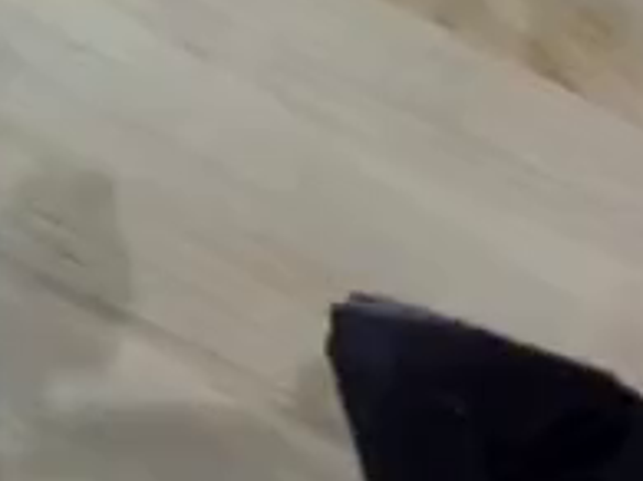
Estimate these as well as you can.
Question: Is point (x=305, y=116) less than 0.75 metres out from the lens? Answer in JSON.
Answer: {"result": true}

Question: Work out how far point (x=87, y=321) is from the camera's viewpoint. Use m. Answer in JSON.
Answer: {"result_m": 0.375}

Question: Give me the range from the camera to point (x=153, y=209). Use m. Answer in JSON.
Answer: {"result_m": 0.384}

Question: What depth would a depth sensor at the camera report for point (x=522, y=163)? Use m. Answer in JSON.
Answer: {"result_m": 0.414}

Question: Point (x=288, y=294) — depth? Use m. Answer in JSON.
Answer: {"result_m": 0.391}

